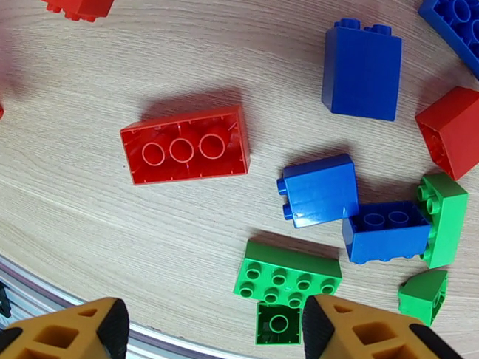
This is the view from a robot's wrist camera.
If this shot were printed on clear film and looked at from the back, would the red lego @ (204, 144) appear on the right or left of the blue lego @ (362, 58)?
right
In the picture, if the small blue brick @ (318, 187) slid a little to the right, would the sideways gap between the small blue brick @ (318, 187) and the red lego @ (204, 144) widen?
yes
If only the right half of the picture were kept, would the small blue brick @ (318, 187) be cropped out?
no
